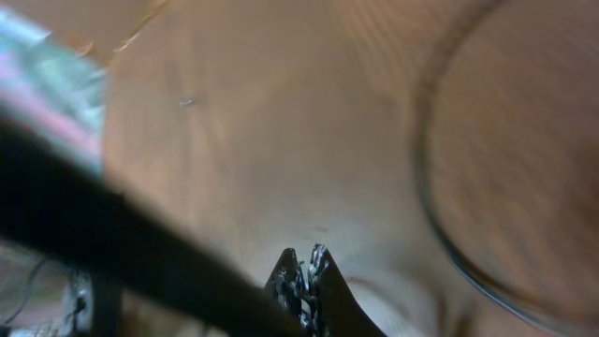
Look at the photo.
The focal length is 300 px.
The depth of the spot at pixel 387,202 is 22 cm.
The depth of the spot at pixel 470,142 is 21 cm.
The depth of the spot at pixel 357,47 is 28 cm.
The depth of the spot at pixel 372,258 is 22 cm.
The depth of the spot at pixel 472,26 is 23 cm.
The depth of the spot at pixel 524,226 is 18 cm.
